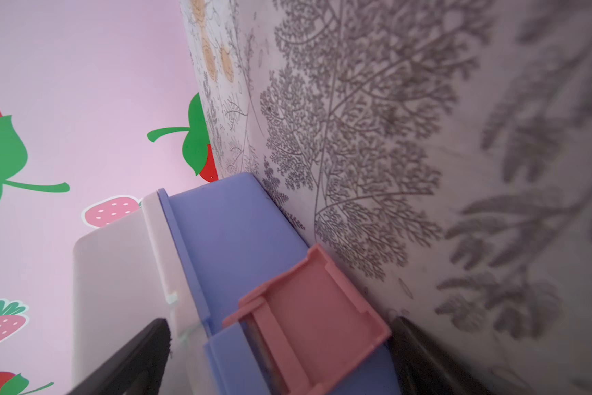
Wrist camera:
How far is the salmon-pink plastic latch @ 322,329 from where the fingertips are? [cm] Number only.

1.9

